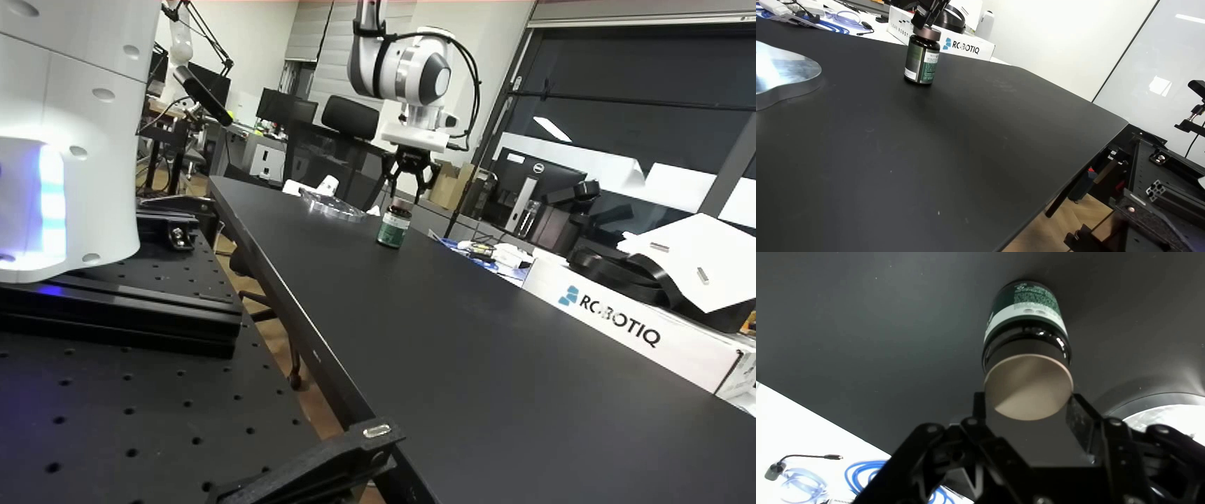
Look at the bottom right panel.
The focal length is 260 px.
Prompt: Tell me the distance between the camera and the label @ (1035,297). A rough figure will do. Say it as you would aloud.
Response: One hundred ninety-six millimetres.

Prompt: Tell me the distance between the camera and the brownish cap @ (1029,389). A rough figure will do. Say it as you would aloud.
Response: One hundred fifty-eight millimetres.

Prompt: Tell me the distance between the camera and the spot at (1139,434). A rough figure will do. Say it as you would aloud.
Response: One hundred twenty-four millimetres.

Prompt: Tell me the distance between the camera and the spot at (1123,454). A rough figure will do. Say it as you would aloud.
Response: Ninety-three millimetres.

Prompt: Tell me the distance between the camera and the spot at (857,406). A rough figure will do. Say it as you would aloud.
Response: Three hundred seventy-one millimetres.

